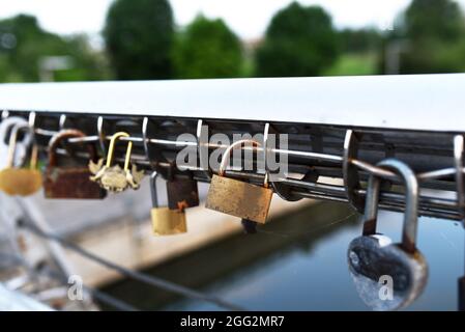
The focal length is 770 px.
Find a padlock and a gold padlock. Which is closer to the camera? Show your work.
Padlock: at (385, 257), depth ~ 43.2 cm
Gold padlock: at (238, 192), depth ~ 49.4 cm
Compare the depths: 43.2 < 49.4
Closer: padlock
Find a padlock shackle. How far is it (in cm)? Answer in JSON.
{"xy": [408, 202], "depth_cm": 43.0}
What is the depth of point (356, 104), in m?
0.451
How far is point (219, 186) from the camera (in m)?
0.499
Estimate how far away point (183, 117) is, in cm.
51.6
